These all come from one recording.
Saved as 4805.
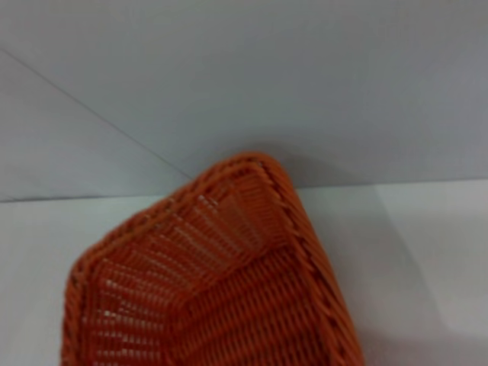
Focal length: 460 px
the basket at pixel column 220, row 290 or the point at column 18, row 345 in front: The basket at pixel column 220, row 290.
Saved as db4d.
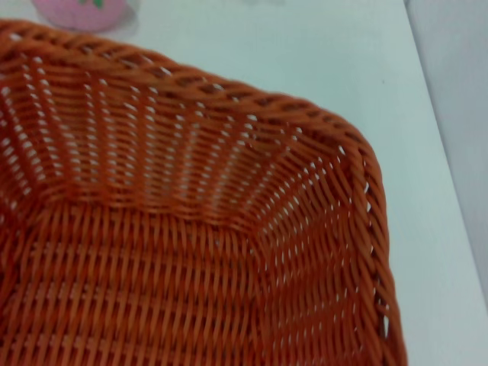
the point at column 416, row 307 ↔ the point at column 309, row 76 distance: 20.5 cm.
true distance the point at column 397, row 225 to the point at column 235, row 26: 21.9 cm.
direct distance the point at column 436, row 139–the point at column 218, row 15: 21.7 cm.
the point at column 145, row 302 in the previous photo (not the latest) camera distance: 38.8 cm.
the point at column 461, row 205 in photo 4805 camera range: 32.1 cm.
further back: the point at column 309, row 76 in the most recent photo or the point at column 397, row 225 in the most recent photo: The point at column 309, row 76 in the most recent photo.
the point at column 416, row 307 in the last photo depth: 31.1 cm.
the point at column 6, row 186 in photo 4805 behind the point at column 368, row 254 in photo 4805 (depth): 24.1 cm.
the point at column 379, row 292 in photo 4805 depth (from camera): 32.5 cm.
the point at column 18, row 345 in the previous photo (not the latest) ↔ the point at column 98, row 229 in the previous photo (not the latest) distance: 15.2 cm.
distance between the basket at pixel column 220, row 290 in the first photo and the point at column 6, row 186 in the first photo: 35.4 cm.
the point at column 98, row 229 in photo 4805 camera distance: 52.6 cm.
